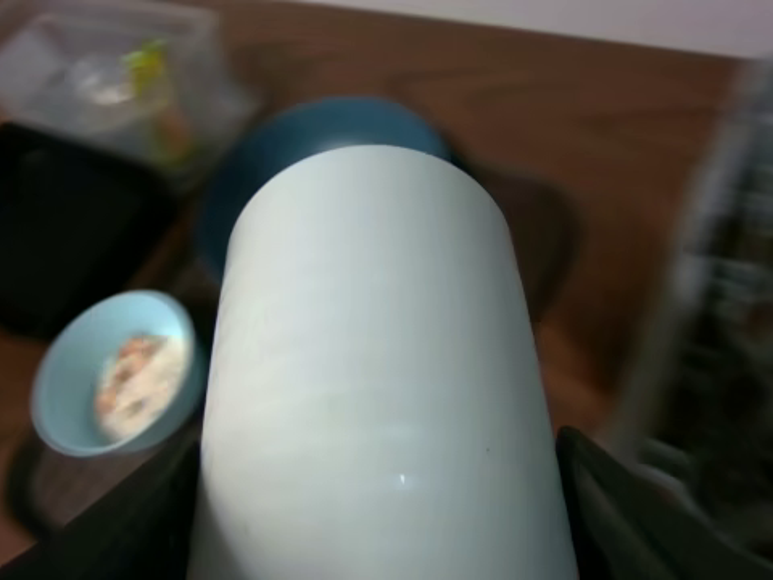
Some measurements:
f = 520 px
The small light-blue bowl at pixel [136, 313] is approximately 0.125 metres in width.
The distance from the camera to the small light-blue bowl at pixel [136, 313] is 0.403 metres.
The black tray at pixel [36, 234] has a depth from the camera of 0.531 metres.
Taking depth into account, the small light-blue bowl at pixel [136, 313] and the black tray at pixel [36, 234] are 0.218 metres apart.
